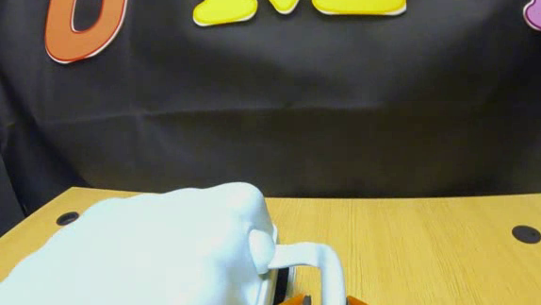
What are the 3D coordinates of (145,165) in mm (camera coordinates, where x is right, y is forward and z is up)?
(-251, 567, -25)

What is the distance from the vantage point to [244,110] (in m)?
0.484

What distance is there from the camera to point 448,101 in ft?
1.327

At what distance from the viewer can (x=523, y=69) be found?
0.349 m

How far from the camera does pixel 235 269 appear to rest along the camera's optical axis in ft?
0.507

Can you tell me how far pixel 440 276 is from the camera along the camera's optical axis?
0.283 metres

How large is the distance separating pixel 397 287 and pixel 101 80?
0.633 meters

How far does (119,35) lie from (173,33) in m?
0.128

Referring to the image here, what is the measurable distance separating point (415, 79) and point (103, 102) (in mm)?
570

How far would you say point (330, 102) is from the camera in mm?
449

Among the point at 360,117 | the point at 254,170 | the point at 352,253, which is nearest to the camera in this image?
the point at 352,253

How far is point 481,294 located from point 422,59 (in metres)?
0.375

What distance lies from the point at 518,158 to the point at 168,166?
656 mm

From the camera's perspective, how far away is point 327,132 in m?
0.469

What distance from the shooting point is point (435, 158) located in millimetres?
445

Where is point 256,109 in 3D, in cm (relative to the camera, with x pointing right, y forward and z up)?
(-2.3, 47.9, 7.9)

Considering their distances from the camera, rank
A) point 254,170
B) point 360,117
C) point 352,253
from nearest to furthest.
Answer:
point 352,253
point 360,117
point 254,170

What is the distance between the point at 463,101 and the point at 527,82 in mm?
135

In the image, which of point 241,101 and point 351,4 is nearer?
point 351,4

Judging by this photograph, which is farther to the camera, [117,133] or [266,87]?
[117,133]

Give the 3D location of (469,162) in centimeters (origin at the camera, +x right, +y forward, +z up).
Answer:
(33.8, 43.4, -1.5)

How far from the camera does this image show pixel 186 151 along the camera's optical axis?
1.757 feet
